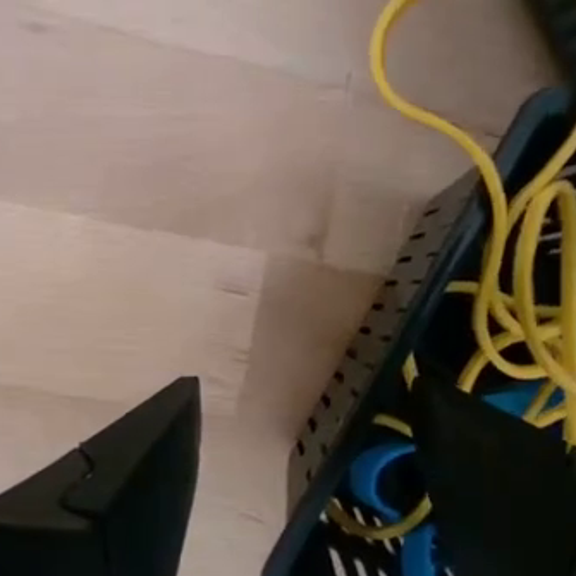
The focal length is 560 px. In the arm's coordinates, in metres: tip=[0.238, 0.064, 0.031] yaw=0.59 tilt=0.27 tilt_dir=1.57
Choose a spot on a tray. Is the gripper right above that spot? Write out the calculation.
Tray: at (375, 387)
Spot straight below the gripper: (273, 352)
Error right in the picture ~ 0.011 m
Error up in the picture ~ 0.004 m
Picture right, in the arm's axes = (cos(yaw), sin(yaw)) = (cos(0.59), sin(0.59)) = (0.831, 0.556)
Picture up, in the arm's axes = (-sin(yaw), cos(yaw)) = (-0.556, 0.831)
Move = error right * picture right + error up * picture up = 0.011 * (0.831, 0.556) + 0.004 * (-0.556, 0.831) = (0.007, 0.009) m
Goal = tip + move = (0.238, 0.064) + (0.007, 0.009) = (0.245, 0.073) m
Length of the move = sqrt(0.007**2 + 0.009**2) = 0.011 m
Lined up (within 0.02 m)? 0.011 < 0.02, so yes
